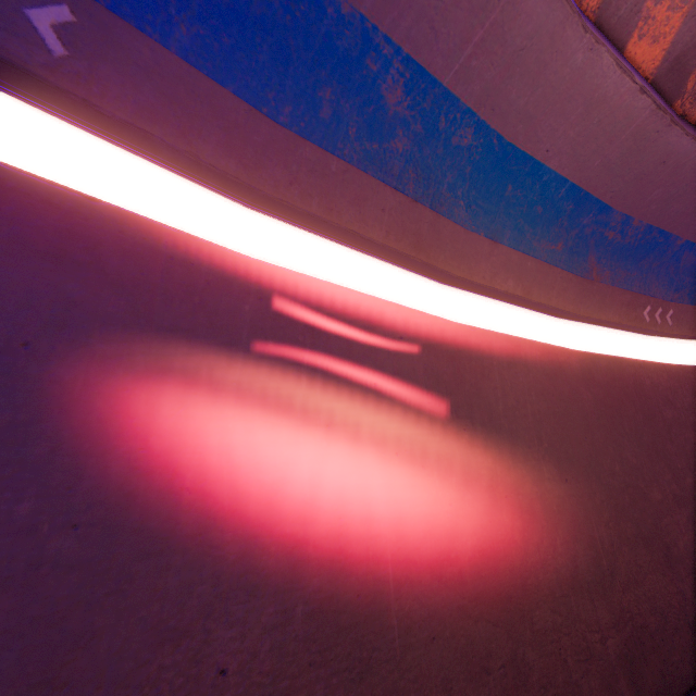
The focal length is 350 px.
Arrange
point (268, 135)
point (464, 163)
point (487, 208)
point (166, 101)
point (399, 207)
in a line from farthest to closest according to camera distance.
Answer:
point (487, 208), point (464, 163), point (399, 207), point (268, 135), point (166, 101)

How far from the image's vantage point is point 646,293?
9.15 meters

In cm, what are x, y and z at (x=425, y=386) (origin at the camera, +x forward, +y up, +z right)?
(530, -59, 118)

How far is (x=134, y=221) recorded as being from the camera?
132 inches

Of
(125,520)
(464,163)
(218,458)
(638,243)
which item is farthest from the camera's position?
(638,243)

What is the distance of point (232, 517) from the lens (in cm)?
319

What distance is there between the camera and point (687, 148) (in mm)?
6918

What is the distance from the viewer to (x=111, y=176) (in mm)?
3678

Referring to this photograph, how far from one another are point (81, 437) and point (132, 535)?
847 millimetres

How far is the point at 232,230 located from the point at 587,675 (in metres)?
8.10

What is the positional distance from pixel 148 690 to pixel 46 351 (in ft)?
8.45

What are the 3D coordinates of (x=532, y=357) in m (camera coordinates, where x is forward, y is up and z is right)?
(7.11, -0.19, 3.77)

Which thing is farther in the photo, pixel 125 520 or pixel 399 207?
pixel 399 207

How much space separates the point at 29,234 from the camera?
2811 mm

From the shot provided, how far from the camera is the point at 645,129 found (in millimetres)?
6406

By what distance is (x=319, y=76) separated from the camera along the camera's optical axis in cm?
439

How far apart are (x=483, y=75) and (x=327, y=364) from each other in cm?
478

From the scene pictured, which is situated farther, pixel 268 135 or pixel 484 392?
pixel 484 392

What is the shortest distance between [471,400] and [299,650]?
13.5ft

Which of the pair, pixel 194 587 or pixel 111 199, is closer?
pixel 194 587

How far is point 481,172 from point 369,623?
22.2ft

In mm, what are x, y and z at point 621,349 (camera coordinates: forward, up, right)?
(9578, -45, 7528)

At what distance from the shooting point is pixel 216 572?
298cm
